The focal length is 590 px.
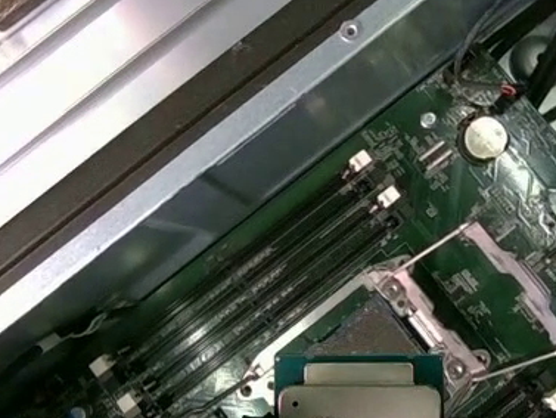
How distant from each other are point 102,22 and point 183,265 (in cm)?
14.0

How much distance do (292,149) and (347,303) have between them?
3.30 inches

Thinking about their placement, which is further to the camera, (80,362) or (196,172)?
(80,362)

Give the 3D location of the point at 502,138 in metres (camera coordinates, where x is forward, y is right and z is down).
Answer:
(0.266, 0.105, -0.033)

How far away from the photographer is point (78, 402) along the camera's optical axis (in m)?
0.28

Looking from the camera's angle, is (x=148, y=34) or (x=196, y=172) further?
(x=148, y=34)

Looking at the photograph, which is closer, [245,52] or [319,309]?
[245,52]

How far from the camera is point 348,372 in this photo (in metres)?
0.15

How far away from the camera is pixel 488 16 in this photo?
0.24m

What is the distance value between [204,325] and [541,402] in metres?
0.16

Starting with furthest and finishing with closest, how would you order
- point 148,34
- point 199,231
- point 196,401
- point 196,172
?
point 148,34 > point 196,401 > point 199,231 > point 196,172

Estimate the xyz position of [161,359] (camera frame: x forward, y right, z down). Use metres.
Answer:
(0.278, -0.054, 0.070)

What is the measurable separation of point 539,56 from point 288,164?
0.475 ft

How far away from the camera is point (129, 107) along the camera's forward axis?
0.31m

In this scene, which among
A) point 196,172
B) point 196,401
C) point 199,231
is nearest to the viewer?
point 196,172

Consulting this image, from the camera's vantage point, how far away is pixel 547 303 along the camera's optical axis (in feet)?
0.68

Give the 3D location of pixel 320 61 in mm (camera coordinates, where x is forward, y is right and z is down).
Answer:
(131, 10, -33)

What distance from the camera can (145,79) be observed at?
12.32 inches

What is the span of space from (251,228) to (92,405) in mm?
112

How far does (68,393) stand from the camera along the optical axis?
283 millimetres

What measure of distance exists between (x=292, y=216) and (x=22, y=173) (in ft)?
0.48

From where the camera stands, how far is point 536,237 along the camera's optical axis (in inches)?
10.43

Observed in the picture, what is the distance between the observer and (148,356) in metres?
0.28
